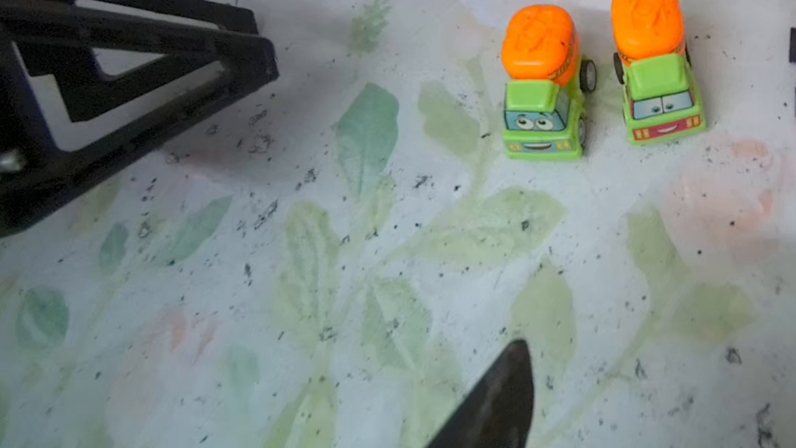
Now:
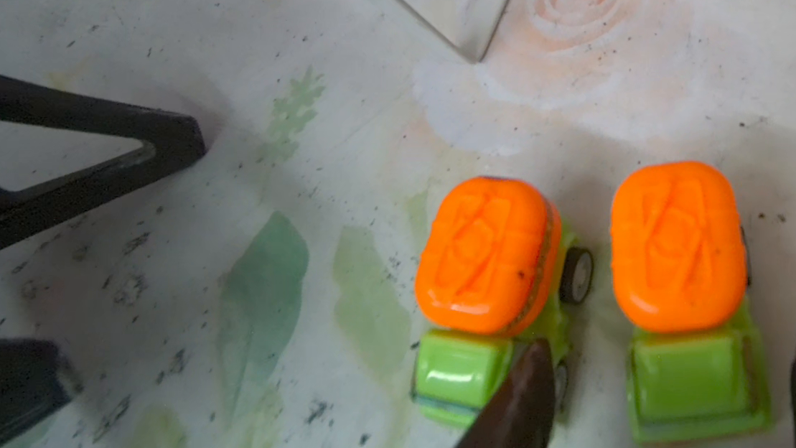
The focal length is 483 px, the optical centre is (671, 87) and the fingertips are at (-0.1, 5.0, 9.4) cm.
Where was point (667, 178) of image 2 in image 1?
out of view
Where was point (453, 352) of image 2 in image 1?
[525, 87]
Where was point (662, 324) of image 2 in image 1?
[641, 51]
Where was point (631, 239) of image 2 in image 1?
[624, 11]
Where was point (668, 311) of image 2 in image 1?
[644, 41]
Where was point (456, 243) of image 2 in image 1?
[524, 32]
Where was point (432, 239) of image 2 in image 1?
[508, 36]
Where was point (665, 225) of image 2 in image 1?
[640, 4]
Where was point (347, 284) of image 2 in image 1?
[430, 112]
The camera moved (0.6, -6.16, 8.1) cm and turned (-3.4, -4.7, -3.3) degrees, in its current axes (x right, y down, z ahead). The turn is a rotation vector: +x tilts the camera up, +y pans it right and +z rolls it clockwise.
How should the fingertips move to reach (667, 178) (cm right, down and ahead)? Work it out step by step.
Match in image 1: out of view, so can't triangulate
Depth by eye ≈ 9.3 cm
Right of the camera ≈ -0.1 cm
Down from the camera ≈ 1.6 cm
From the fingertips = (right, down, depth) - fingertips = (-0.1, 1.6, 9.3) - (-0.1, 5.0, 9.4) = (0.0, -3.4, -0.1) cm
Between the fingers? no
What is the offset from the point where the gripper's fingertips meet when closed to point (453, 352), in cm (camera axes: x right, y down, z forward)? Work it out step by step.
Match in image 1: (525, 87)
Lens distortion: small
Corrected for the turn = (525, 87) rotated by (3.4, 4.7, 3.3) degrees = (568, 51)
Disparity in y = 51 - 352 = -301 px
Pixels from centre = 51 - 87 = -36 px
Depth = (focal length · move down - pixels from centre · move ahead) / disparity = (483 · (-6.16) - (-36) · 8.1) / (-301) = (-2975.28 - (-291.6)) / (-301) = -2683.68 / (-301) = 8.9 cm
Right of the camera ≈ -4.0 cm
Down from the camera ≈ 4.6 cm
From the fingertips = (right, down, depth) - fingertips = (-4.0, 4.6, 8.9) - (-0.1, 5.0, 9.4) = (-3.9, -0.4, -0.5) cm
Between the fingers? maybe
